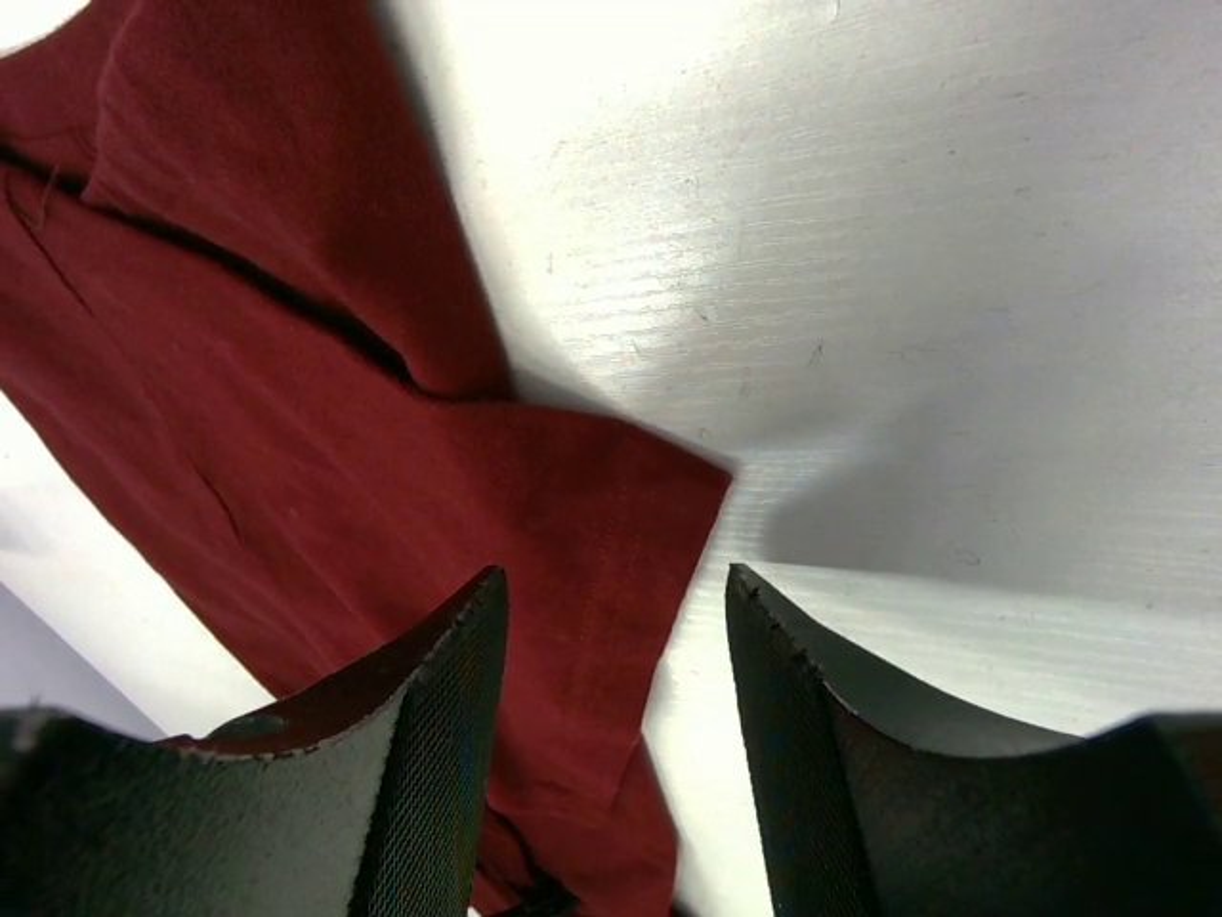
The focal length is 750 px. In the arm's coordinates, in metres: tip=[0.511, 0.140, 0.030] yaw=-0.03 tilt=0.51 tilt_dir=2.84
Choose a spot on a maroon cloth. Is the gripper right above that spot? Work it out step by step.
Maroon cloth: pixel (252, 352)
Spot straight below the gripper: (653, 513)
Gap right in the picture ~ -0.102 m
Gap up in the picture ~ 0.014 m
Picture right, in the arm's axes = (cos(yaw), sin(yaw)) = (cos(-0.03), sin(-0.03)) = (1.000, -0.030)
Picture up, in the arm's axes = (-sin(yaw), cos(yaw)) = (0.030, 1.000)
Move = gap right * picture right + gap up * picture up = -0.102 * (1.000, -0.030) + 0.014 * (0.030, 1.000) = (-0.102, 0.017) m
New position = tip + move = (0.511, 0.140) + (-0.102, 0.017) = (0.409, 0.157) m
Distance to move = sqrt((-0.102)**2 + 0.017**2) = 0.103 m
Lined up (within 0.02 m)? 0.103 >= 0.02, so no
